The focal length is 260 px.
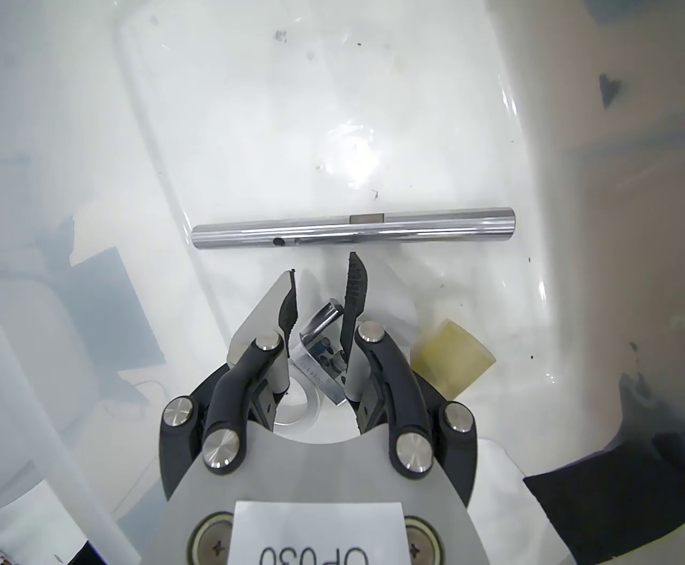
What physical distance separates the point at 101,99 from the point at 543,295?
28.3 centimetres

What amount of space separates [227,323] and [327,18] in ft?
0.571

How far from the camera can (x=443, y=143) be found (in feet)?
0.394

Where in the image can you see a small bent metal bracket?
(318,349)

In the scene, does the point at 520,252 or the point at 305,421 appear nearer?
the point at 520,252

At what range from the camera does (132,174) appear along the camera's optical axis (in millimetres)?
157

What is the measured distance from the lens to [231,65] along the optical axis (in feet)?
0.430

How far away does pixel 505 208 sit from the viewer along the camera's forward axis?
0.119 m

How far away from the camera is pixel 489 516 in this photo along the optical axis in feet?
0.521

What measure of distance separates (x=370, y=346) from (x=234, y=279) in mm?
105

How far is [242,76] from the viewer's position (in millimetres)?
131

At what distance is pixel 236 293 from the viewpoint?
0.518 ft

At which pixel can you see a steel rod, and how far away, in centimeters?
[352, 227], 13.0 centimeters

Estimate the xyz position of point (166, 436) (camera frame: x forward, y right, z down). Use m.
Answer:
(0.061, -0.045, 0.044)

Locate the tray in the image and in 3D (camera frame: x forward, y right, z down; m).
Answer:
(321, 106), at (0.127, -0.011, -0.078)

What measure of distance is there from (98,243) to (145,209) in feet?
0.180

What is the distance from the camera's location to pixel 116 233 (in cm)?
16.8

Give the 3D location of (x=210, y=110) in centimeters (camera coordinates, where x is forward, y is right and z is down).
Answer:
(13.9, -7.4, -8.4)

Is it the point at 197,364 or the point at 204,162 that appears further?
the point at 197,364

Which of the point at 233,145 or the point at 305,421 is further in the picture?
the point at 305,421

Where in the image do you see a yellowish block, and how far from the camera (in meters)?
(454, 357), 0.128 meters
